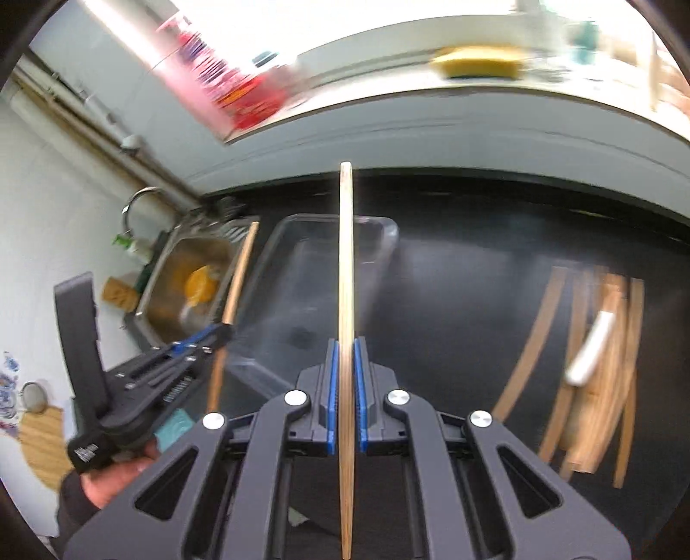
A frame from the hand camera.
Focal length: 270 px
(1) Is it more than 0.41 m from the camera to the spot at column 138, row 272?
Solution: yes
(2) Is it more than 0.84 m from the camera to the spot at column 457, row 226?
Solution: no
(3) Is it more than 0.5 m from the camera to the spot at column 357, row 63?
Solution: no
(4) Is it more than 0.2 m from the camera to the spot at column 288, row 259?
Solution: yes
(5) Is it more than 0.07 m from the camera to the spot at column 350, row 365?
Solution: yes
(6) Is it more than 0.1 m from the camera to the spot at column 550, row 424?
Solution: yes
